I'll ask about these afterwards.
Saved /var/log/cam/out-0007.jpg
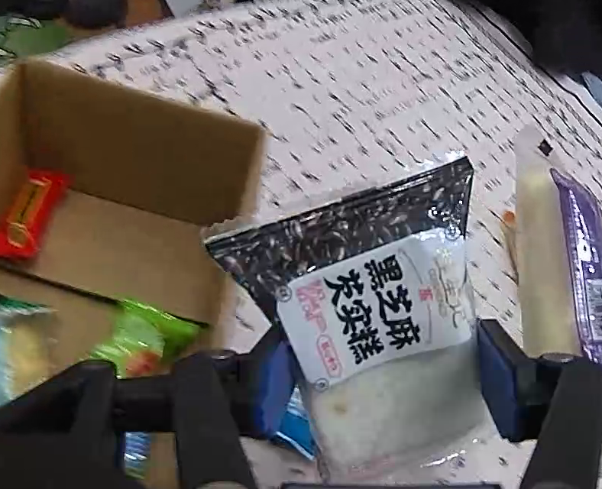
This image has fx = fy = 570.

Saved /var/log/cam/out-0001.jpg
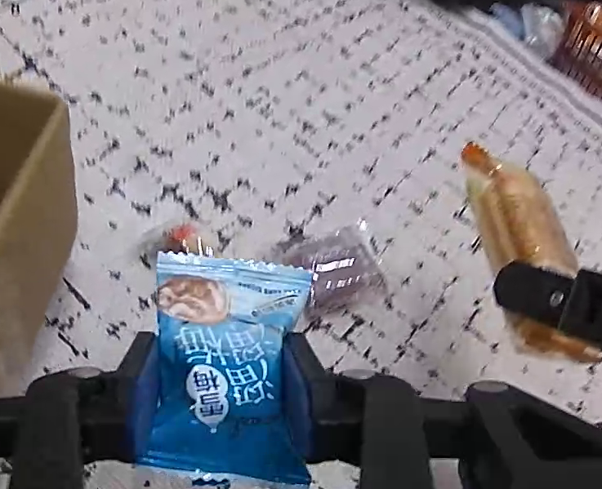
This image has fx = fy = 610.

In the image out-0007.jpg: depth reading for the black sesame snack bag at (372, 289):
5.2 in
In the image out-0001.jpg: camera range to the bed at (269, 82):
16.2 in
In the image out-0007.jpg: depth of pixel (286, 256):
5.2 in
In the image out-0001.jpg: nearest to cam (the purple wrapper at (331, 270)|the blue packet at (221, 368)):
the blue packet
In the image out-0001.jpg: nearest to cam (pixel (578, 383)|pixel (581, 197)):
pixel (578, 383)
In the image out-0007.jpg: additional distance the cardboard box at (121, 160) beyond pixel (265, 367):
8.2 in
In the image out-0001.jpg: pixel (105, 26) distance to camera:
15.5 in
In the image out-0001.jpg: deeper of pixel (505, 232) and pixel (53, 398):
pixel (505, 232)
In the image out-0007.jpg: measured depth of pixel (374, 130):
18.7 in
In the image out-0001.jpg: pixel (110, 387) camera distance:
4.1 in
